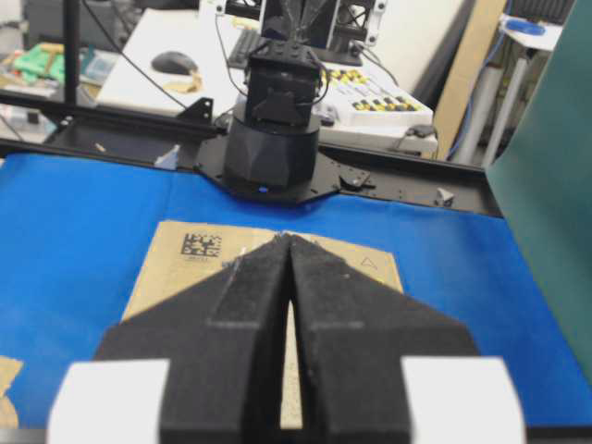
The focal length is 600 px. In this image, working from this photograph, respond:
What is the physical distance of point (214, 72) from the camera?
135.2 cm

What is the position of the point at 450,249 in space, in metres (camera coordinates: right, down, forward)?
(0.201, 0.025, 0.761)

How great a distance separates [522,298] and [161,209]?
1.446ft

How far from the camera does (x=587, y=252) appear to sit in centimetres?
65.1

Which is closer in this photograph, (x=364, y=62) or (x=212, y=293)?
(x=212, y=293)

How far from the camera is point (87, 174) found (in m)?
0.779

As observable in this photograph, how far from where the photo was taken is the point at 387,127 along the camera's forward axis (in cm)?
119.2

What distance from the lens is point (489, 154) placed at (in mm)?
2628

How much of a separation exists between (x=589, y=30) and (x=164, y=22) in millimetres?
1245

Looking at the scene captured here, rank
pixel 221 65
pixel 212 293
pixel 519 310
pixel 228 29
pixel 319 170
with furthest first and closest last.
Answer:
pixel 228 29 > pixel 221 65 > pixel 319 170 > pixel 519 310 > pixel 212 293

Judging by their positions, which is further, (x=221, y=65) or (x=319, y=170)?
(x=221, y=65)

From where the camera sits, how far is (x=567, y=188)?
719mm

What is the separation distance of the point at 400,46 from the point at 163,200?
2.066 m

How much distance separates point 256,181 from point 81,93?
395 mm

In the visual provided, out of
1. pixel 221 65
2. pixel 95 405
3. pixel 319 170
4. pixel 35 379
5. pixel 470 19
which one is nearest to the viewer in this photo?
pixel 95 405

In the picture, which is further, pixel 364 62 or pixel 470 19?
pixel 470 19

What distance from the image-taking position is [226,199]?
0.779m

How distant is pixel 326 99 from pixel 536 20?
6.496 feet

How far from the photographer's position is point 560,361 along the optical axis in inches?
23.97

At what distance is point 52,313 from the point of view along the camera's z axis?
0.550 meters

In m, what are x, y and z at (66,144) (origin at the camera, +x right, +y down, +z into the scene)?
(-0.320, -0.121, 0.851)

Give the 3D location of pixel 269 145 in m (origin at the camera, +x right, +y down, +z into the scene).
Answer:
(-0.028, -0.105, 0.748)

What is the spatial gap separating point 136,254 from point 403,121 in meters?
0.721
